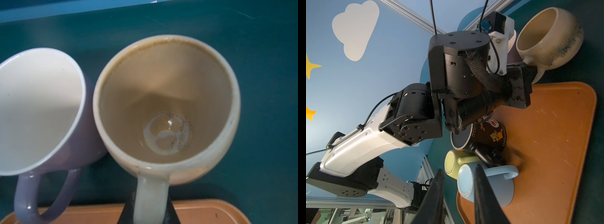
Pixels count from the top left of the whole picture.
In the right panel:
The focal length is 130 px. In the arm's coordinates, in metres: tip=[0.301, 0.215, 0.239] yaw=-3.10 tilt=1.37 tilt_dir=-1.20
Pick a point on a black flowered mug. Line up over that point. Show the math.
Black flowered mug: pixel (489, 135)
Spot straight below the gripper: (582, 200)
Gap right in the image ≈ -0.097 m
Gap up in the image ≈ 0.126 m
Image right, in the arm's axes = (cos(yaw), sin(yaw)) = (cos(-3.10), sin(-3.10)) = (-0.999, -0.042)
Image up, in the arm's axes = (-sin(yaw), cos(yaw)) = (0.042, -0.999)
Move = gap right × image right + gap up × image up = -0.097 × (-0.999, -0.042) + 0.126 × (0.042, -0.999) = (0.102, -0.122) m
Goal = tip + move = (0.301, 0.215) + (0.102, -0.122) = (0.403, 0.093) m
Distance to move = √(0.102² + (-0.122)²) = 0.159 m
Lined up before the move (within 0.02 m)? 0.159 ≥ 0.02, so no
